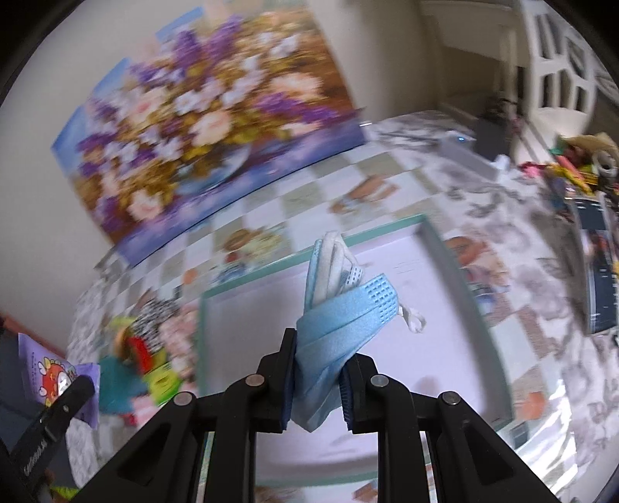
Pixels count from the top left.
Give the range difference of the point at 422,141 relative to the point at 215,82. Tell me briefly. It's 0.07 metres deeper.
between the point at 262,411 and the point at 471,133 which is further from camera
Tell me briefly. Farther: the point at 471,133
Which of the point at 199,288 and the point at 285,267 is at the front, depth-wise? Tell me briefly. Going with the point at 285,267.
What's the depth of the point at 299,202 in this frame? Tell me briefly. Around 0.35 metres.
